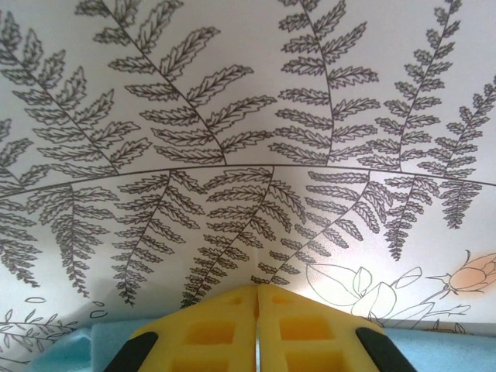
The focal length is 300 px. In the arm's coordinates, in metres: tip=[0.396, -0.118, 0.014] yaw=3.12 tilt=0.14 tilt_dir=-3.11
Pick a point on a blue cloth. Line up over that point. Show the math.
Blue cloth: at (469, 352)
Where the gripper would land: (256, 296)
Error right in the image ~ 0.077 m
Error up in the image ~ -0.031 m
Image right, in the arm's axes = (cos(yaw), sin(yaw)) = (cos(3.12), sin(3.12)) = (-1.000, 0.022)
Image up, in the arm's axes = (-sin(yaw), cos(yaw)) = (-0.022, -1.000)
Move = error right * image right + error up * image up = 0.077 * (-1.000, 0.022) + (-0.031) * (-0.022, -1.000) = (-0.076, 0.033) m
New position = tip + move = (0.396, -0.118) + (-0.076, 0.033) = (0.320, -0.085) m
Distance to move = sqrt((-0.076)**2 + 0.033**2) = 0.083 m
Lined up before moving (within 0.02 m)? 0.083 >= 0.02, so no
